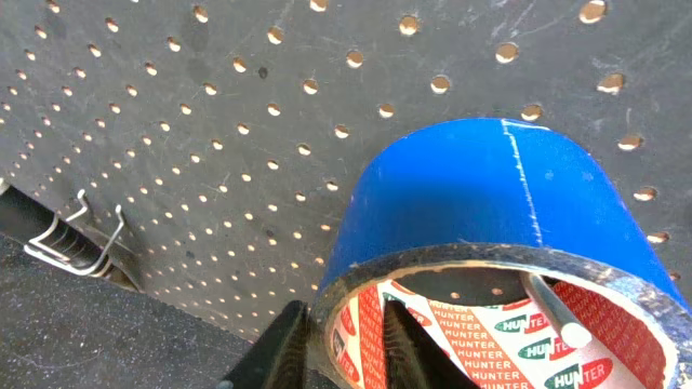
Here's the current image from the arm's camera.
- L/R of the pegboard @ column 217, row 120 w.r.t. gripper: left
- the pegboard @ column 217, row 120 along-axis offset from fingertips (mm): 74
